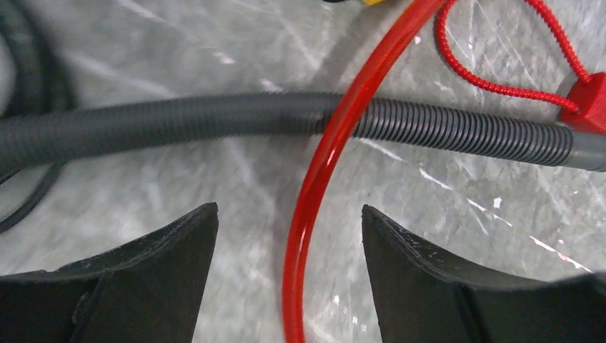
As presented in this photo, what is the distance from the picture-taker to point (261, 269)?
0.645ft

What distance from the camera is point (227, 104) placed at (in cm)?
15.8

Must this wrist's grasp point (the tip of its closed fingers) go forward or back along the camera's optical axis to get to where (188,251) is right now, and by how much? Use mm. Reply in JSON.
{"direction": "back", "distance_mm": 41}

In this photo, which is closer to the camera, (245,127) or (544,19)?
(245,127)

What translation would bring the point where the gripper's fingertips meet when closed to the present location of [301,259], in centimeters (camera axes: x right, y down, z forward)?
(0.6, 3.3, 3.0)

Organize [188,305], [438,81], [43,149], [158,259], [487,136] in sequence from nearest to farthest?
[158,259] → [188,305] → [43,149] → [487,136] → [438,81]

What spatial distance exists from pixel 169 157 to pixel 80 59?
71mm

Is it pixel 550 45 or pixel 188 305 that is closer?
pixel 188 305

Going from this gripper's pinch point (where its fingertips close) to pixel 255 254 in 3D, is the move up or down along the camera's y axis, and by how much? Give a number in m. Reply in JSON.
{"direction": "down", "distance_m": 0.033}

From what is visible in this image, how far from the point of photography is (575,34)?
201 millimetres

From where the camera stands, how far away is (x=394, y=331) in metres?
0.10

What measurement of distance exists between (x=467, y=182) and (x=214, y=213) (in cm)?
16.5

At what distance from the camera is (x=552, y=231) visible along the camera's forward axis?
219 mm

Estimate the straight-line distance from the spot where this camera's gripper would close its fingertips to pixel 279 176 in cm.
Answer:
4.4

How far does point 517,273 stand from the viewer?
220 millimetres

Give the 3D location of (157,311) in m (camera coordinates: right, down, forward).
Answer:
(-0.041, 0.039, 0.086)

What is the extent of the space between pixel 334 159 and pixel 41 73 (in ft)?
0.53

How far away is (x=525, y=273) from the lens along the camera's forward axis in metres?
0.22

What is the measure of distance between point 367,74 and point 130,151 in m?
0.13

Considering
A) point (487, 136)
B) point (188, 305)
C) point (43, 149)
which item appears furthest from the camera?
point (487, 136)

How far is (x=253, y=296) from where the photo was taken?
19.8 centimetres

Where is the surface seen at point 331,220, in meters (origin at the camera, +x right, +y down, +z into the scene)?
(0.019, 0.030, 0.198)

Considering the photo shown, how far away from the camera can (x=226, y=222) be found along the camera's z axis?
0.19m

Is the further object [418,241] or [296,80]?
[296,80]

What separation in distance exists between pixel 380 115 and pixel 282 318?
143 millimetres

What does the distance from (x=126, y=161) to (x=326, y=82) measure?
0.417 ft

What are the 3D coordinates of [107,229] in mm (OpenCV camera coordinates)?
(-116, 33, 182)
